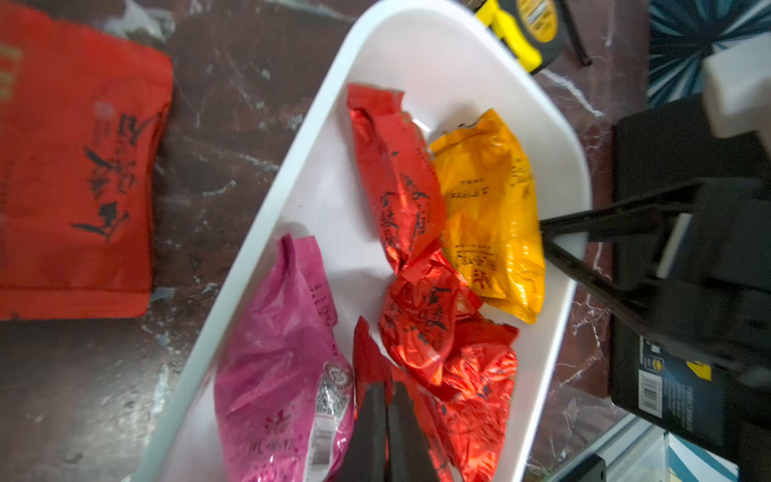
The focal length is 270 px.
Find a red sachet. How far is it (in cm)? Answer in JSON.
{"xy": [397, 173], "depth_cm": 13.4}
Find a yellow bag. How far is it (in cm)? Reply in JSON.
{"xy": [491, 236], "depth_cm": 15.1}
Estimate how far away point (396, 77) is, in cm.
14.6
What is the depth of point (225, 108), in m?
0.137
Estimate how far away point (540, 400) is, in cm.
14.7
